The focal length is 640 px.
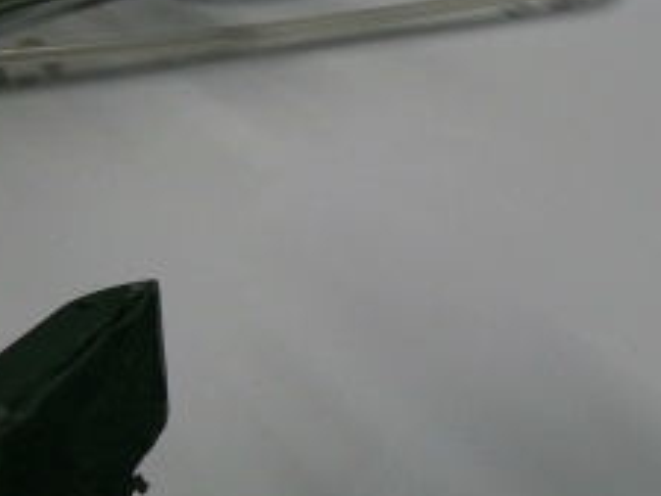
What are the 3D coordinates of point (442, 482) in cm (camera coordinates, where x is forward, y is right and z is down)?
(17.0, 3.0, 6.4)

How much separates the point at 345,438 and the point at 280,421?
2.0 cm

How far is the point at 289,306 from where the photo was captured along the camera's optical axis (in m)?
0.21

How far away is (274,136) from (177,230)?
60 millimetres

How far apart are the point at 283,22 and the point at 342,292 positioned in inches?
6.54

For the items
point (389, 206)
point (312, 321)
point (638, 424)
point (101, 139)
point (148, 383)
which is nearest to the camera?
point (148, 383)

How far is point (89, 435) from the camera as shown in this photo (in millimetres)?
72

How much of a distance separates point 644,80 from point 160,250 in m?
0.22

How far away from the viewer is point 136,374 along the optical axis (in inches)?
3.14

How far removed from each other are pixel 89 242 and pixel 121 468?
17.5cm

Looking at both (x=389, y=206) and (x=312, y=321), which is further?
(x=389, y=206)

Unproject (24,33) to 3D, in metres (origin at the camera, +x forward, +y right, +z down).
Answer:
(0.338, -0.153, -0.108)

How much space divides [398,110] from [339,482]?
0.16 m

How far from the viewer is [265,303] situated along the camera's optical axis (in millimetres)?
215

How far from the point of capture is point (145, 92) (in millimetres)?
297

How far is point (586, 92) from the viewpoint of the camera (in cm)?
27.3

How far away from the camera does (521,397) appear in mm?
184

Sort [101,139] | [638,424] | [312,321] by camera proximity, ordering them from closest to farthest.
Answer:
[638,424]
[312,321]
[101,139]

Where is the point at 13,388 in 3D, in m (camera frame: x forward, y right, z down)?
(0.065, -0.031, 0.014)

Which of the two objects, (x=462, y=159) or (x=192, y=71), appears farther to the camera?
(x=192, y=71)

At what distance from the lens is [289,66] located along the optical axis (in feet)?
0.99

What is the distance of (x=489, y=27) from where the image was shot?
0.31 meters

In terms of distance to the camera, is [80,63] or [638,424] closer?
[638,424]
